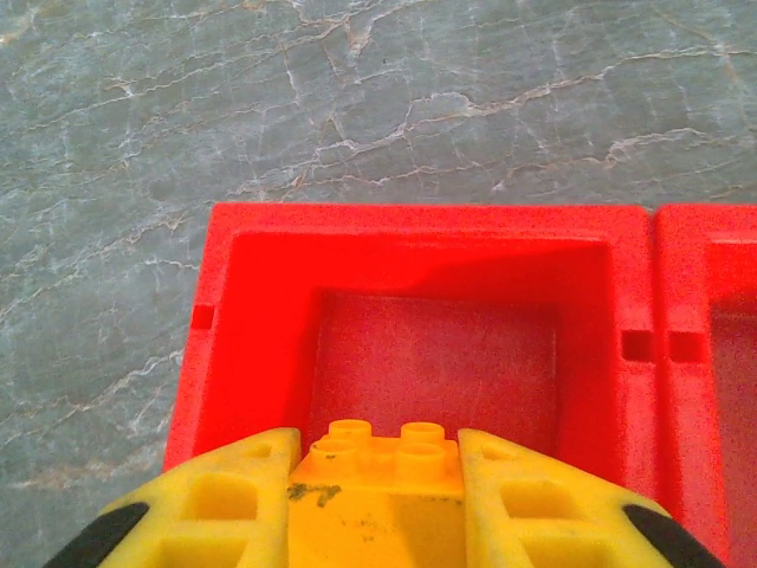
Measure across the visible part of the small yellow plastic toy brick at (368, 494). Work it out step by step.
Physical size ≈ 2.6 cm
Edges: (289, 494), (463, 494)
Size in pixels = 463 − 289 = 174 px
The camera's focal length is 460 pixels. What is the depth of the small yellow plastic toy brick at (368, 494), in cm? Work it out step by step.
Distance from the camera = focal length × physical size ÷ size in pixels = 460 × 2.6 ÷ 174 = 6.9 cm
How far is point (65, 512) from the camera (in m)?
0.208
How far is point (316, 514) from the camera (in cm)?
7.0
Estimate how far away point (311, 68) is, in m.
0.242
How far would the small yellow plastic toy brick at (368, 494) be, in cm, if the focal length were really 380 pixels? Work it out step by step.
Distance from the camera = focal length × physical size ÷ size in pixels = 380 × 2.6 ÷ 174 = 5.7 cm
